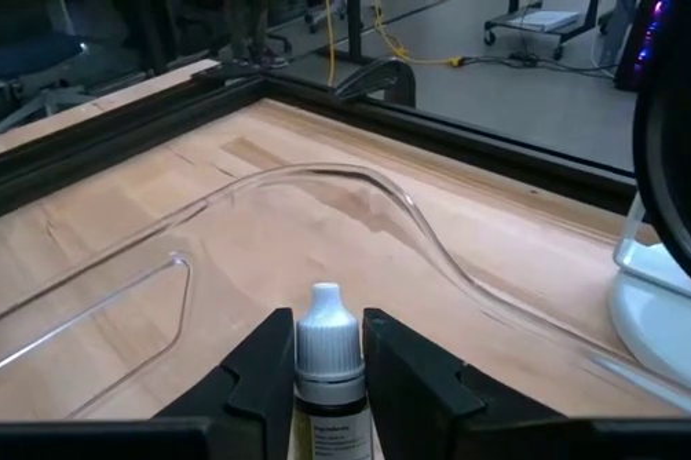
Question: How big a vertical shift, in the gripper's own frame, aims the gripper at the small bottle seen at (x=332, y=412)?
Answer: 1.0 centimetres down

